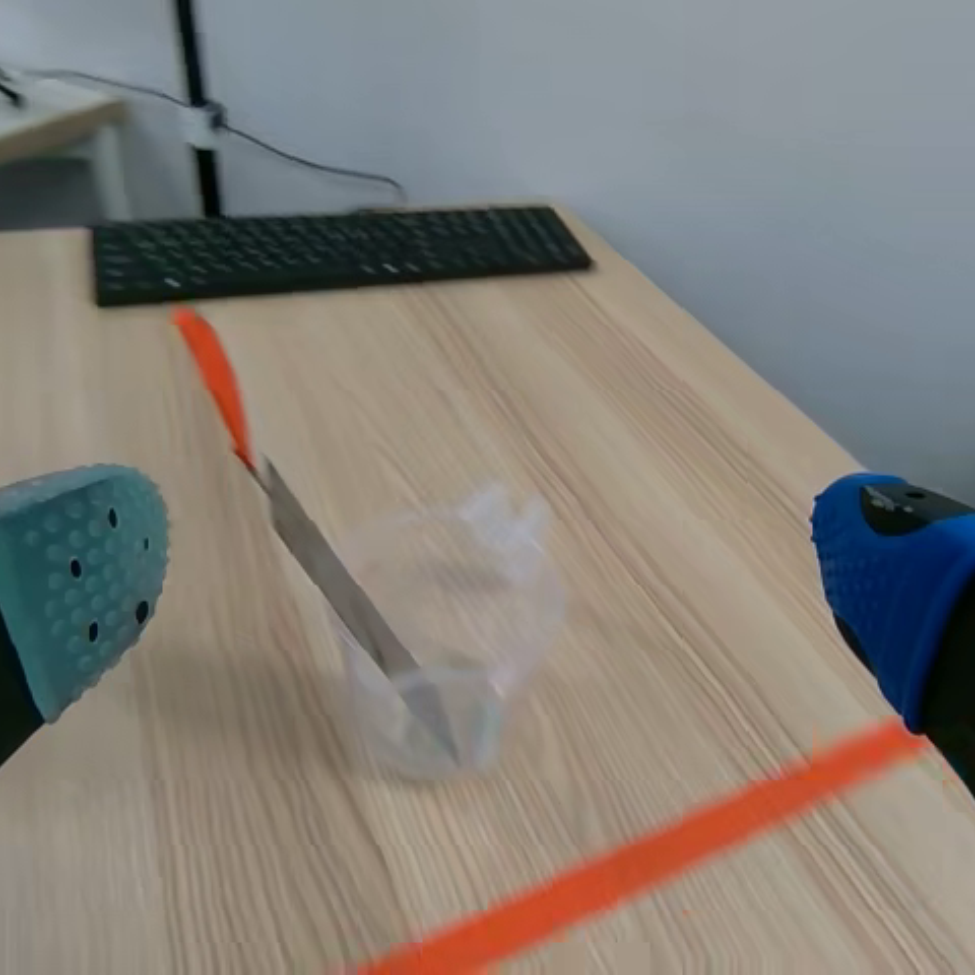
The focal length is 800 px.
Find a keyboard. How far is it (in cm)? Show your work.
Location: (340, 248)
Edges: (94, 265), (570, 231)
Apparent span = √((570 − 94)² + (265 − 231)²) = 477 px
Real span ≈ 41.2 cm
Depth = focal length × real span / apparent span = 800 × 41.2 / 477 = 69.1 cm
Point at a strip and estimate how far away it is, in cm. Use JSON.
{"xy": [655, 862], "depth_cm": 33.1}
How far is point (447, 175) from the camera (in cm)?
87.5
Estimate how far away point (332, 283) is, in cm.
65.0
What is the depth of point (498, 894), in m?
0.31
